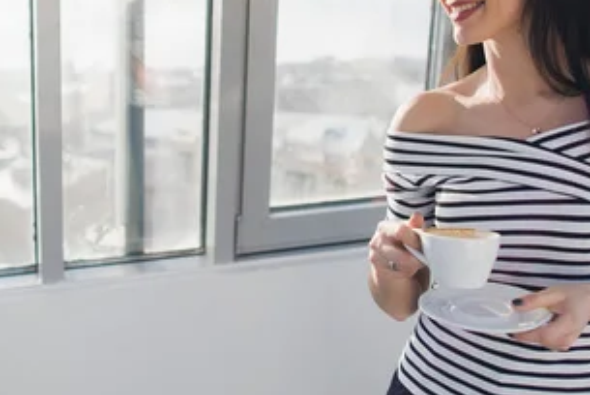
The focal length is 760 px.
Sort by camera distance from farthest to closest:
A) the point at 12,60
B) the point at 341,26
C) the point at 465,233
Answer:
the point at 341,26 > the point at 12,60 > the point at 465,233

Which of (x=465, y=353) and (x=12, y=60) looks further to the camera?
(x=12, y=60)

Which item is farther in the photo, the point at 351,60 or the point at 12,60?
the point at 351,60

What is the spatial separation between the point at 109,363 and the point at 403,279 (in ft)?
2.82

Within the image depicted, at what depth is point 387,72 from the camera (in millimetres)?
2103

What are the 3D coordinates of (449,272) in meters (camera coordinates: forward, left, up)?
(0.93, -0.18, -0.09)

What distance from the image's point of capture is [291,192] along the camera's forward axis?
204 cm

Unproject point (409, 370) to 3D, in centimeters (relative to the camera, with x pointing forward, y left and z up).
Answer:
(115, -16, -25)

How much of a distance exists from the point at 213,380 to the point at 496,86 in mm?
1058

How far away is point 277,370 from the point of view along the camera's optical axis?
1921 millimetres

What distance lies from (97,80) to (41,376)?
68 cm

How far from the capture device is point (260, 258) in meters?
1.95

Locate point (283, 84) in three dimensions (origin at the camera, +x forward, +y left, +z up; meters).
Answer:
(1.95, 0.03, 0.29)

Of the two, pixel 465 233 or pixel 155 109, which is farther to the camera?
pixel 155 109

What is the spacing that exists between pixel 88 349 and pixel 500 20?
1.16m

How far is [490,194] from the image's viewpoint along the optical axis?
1045 mm

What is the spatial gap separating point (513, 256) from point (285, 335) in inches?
38.3

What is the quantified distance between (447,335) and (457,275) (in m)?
0.19

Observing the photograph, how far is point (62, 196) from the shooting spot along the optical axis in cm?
171

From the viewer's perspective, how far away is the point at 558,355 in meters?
1.03

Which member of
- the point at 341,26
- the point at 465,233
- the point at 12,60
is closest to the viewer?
the point at 465,233

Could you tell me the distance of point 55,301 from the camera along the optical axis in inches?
65.7

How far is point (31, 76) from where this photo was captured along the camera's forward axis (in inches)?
65.8
